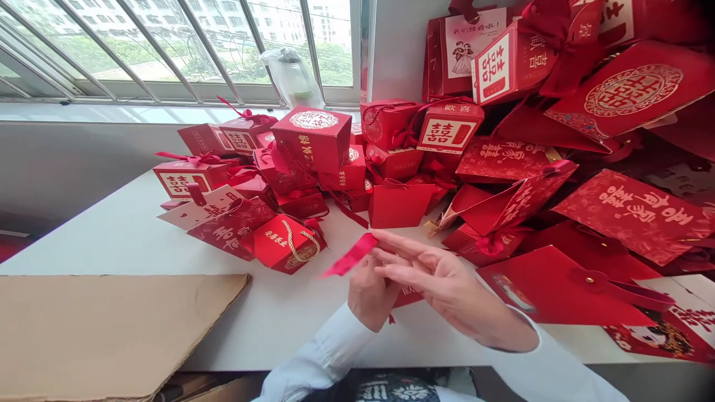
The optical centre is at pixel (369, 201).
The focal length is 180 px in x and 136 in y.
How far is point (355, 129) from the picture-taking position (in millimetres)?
414

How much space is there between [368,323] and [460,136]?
0.394m

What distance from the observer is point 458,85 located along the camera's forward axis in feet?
0.989

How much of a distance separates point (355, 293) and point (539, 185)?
0.315m

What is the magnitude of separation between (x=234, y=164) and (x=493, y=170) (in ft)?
1.868

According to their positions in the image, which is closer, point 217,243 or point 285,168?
point 285,168

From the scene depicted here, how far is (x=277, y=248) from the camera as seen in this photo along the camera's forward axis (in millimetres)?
285

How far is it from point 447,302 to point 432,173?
1.157 feet

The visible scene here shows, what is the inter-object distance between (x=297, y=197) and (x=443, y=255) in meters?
0.287

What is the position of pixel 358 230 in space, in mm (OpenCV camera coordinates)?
(-25, 90, 416)

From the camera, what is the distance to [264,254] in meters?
0.279

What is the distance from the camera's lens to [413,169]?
41.6 cm

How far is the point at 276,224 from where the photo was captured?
0.316m

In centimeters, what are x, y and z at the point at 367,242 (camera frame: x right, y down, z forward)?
(-0.2, 6.3, 20.1)

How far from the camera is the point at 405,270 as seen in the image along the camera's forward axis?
16.0 cm

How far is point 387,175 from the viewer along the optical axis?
1.305 feet

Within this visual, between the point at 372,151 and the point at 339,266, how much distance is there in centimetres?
31.9

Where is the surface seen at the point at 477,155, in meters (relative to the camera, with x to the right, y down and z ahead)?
(0.217, -0.123, 0.354)

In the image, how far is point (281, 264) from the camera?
28.2 cm
